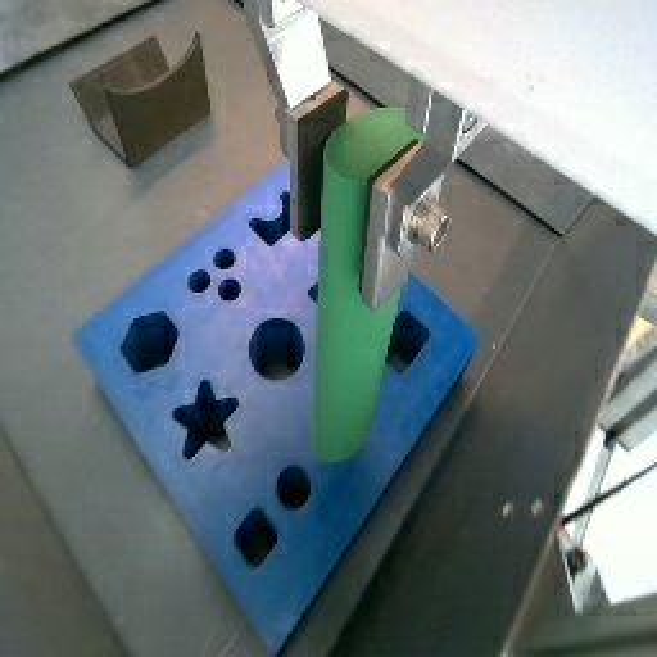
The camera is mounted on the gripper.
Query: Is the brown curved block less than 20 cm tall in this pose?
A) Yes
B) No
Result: A
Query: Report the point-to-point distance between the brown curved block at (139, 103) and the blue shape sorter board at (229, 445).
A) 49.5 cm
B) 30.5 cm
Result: B
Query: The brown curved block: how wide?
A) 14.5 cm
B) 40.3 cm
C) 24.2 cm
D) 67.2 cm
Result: A
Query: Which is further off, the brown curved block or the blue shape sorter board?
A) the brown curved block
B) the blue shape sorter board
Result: A
